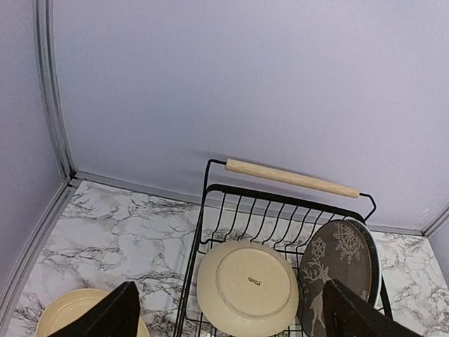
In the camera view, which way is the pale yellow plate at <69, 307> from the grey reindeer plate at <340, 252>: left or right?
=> Left
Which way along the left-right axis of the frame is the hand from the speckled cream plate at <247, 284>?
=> Left
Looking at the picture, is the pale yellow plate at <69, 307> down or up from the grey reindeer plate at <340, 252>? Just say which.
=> Down
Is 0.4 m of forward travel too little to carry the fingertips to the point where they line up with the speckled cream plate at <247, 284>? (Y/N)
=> N
